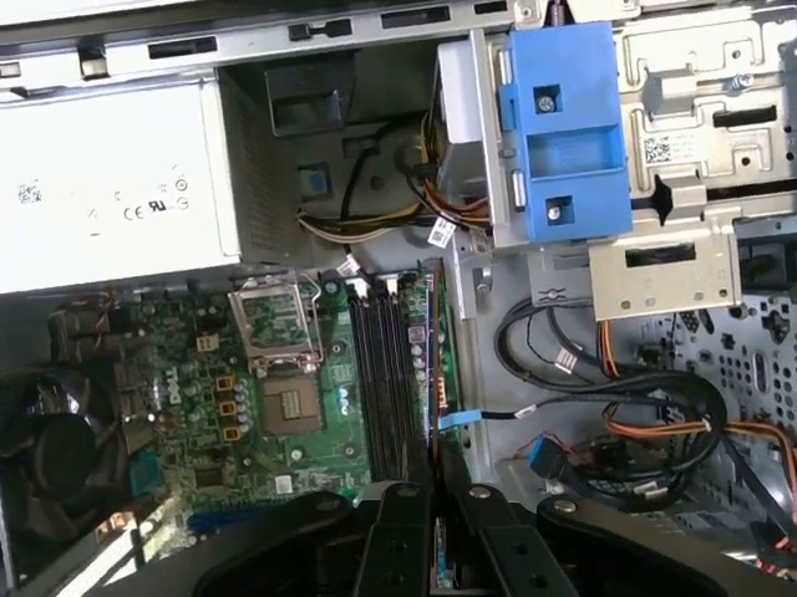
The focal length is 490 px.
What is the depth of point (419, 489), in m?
0.115
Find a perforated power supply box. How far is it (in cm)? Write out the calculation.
Location: (153, 177)
Opposite edges: (134, 83), (152, 275)
Apparent size = √((152 − 134)² + (275 − 83)²) = 193 px
Real size ≈ 8.0 cm
Depth = focal length × real size / apparent size = 490 × 8.0 / 193 = 20.3 cm
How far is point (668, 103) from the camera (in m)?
0.194
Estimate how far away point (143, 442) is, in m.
0.351
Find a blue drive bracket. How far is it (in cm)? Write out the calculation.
Location: (561, 102)
Opposite edges: (552, 28), (573, 239)
Apparent size = √((573 − 552)² + (239 − 28)²) = 212 px
Real size ≈ 8.2 cm
Depth = focal length × real size / apparent size = 490 × 8.2 / 212 = 19.0 cm
